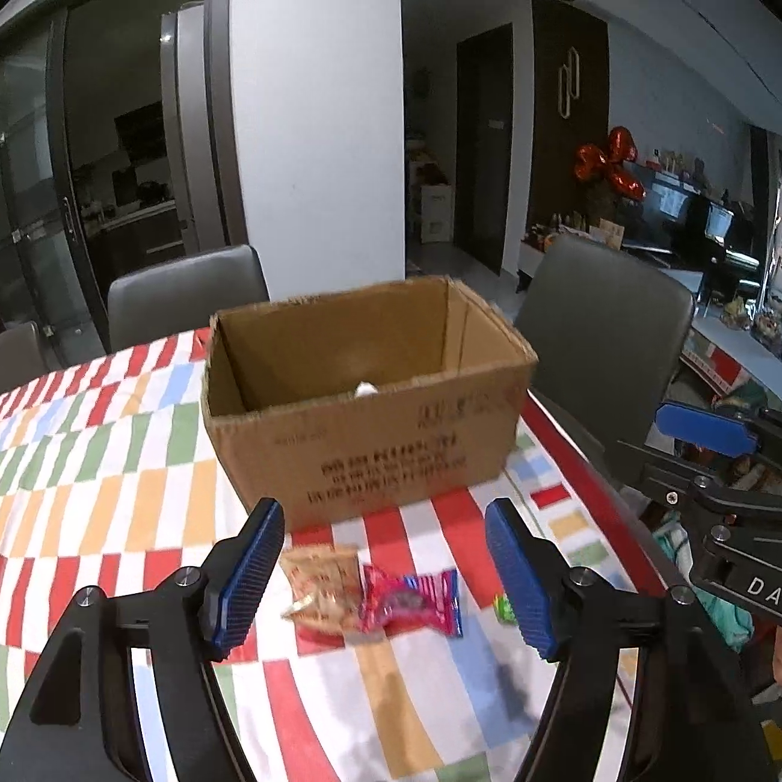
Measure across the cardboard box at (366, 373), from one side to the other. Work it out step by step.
Real span: about 19.5 cm
Edge pixels: (353, 290), (388, 505)
Span in pixels = sqrt((388 - 353)^2 + (505 - 290)^2) = 218 px
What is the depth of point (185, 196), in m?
1.20
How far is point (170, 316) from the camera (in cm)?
66.3
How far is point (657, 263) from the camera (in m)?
2.13
